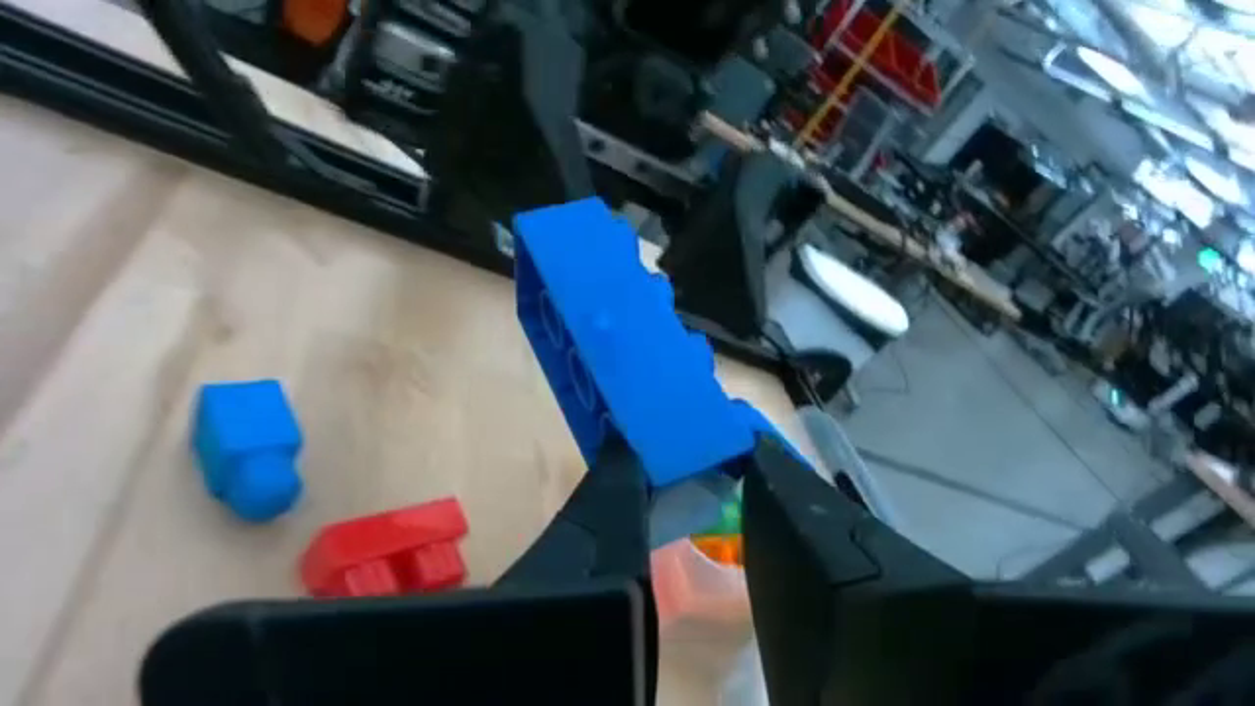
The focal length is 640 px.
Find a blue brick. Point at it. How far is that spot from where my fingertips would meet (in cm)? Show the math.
Where the fingertips would meet: at (693, 464), depth ≈ 10.9 cm
Blue brick: at (246, 430), depth ≈ 26.3 cm
Forward = object depth − fingertip depth = 26.3 − 10.9 = 15.4 cm
Right of the fingertips ≈ -17.1 cm
Down from the fingertips ≈ 1.2 cm
Straight-line distance = √(forward² + right² + down²) = √(15.4² + (-17.1)² + 1.2²) = 23.0 cm
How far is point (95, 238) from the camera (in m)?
0.328
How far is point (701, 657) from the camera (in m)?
0.346
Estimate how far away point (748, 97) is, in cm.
208.3
